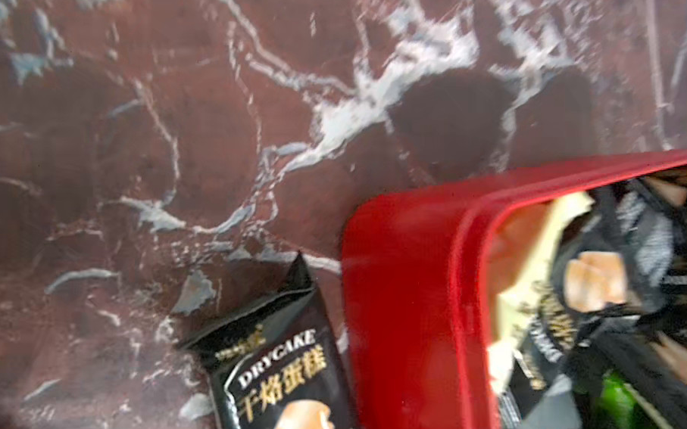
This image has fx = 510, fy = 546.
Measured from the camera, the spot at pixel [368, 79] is 0.192 meters away.
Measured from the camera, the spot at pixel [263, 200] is 0.166 meters away.
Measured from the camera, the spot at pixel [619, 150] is 0.302 meters away.
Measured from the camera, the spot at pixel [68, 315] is 0.131 meters away.
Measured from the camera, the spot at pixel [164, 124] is 0.145 meters away.
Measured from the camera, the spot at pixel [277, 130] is 0.169 meters away.
